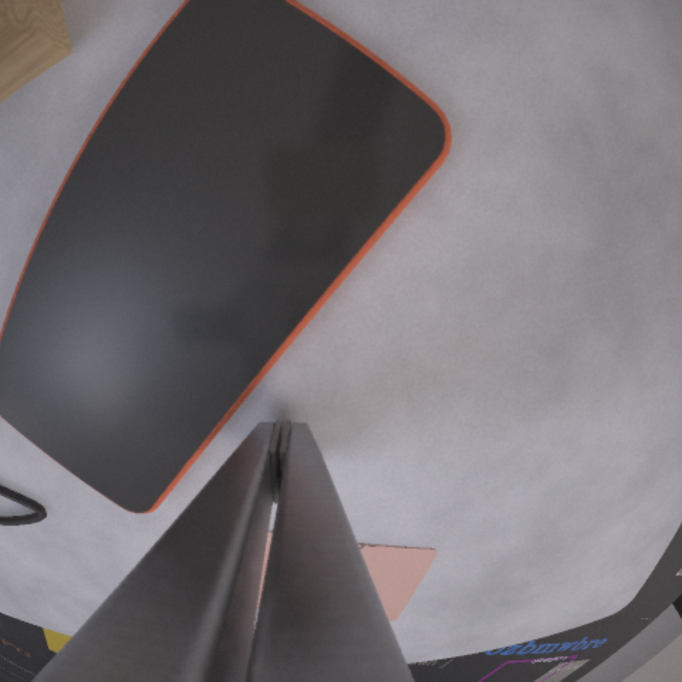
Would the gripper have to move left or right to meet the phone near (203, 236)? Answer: left
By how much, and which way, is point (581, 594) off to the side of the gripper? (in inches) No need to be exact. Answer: 6 in right
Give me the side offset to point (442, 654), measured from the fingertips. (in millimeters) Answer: 77 mm right
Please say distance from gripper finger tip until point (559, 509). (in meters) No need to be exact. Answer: approximately 0.11 m
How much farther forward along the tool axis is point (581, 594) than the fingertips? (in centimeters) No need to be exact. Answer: approximately 1 cm
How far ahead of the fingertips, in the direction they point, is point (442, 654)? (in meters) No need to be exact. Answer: approximately 0.01 m
